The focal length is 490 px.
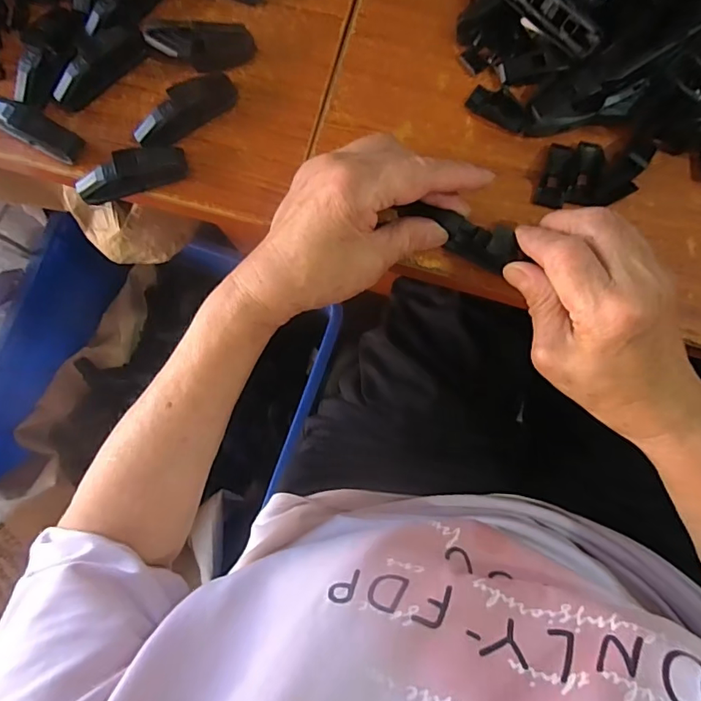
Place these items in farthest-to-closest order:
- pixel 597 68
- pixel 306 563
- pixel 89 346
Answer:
pixel 89 346, pixel 597 68, pixel 306 563

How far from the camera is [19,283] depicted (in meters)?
0.664

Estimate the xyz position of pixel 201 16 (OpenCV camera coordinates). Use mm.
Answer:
(-107, -240, 337)

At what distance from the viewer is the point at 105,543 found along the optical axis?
11.40 inches

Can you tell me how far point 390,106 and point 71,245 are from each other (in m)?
0.546

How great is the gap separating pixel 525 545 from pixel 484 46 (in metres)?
0.336

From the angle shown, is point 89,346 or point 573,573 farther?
point 89,346

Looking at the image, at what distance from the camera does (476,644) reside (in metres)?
0.233

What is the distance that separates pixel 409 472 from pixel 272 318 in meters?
0.170

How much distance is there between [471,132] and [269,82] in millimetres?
144

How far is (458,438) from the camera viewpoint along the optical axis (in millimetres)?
389

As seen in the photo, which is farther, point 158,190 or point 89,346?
point 89,346

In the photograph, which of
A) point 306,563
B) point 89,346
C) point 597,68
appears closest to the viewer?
point 306,563

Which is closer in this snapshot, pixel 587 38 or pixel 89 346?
pixel 587 38

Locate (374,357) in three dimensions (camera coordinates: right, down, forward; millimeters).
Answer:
(20, 5, 428)

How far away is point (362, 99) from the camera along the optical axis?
1.082 feet

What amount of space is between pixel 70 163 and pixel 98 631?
289mm

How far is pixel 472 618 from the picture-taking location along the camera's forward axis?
24.3 centimetres

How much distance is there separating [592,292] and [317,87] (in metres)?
0.227

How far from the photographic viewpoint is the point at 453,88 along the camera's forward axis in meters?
0.329

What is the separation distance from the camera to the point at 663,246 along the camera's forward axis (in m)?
0.325

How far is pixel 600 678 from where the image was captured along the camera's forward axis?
8.58 inches

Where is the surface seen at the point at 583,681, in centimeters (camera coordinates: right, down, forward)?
(10.1, 14.3, 21.9)
